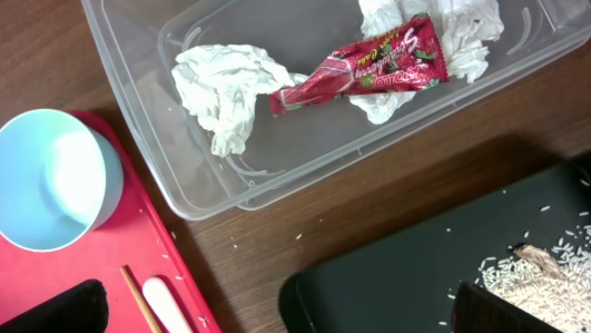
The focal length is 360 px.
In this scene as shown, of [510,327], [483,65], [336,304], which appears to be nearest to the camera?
[510,327]

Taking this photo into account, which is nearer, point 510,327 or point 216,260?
point 510,327

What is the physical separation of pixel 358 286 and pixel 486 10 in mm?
238

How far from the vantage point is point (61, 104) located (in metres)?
0.34

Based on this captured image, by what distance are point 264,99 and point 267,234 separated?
11.7 cm

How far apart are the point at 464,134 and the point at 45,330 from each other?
0.30 meters

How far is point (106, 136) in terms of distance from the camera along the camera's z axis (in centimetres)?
32.8

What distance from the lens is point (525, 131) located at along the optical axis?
29.5cm

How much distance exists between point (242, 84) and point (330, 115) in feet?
0.26

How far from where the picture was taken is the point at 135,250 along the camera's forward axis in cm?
32.6

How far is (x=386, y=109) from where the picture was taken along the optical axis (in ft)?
0.94

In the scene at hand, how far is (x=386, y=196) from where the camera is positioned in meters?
0.30

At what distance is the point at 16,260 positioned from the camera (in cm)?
33.9

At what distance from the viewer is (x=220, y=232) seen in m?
0.32

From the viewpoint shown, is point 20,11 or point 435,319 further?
point 20,11

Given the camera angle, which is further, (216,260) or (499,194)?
(216,260)

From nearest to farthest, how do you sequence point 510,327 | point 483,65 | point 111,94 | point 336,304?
point 510,327
point 483,65
point 336,304
point 111,94

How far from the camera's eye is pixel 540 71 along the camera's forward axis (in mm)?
295

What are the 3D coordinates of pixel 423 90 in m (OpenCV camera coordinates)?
(0.103, -0.061, 0.297)

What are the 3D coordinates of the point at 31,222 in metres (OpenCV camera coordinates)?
(-0.239, 0.051, 0.314)

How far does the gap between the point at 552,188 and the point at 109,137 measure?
37.8cm

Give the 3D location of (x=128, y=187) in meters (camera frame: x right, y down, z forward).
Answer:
(-0.155, 0.020, 0.328)

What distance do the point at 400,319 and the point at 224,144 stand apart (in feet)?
0.67
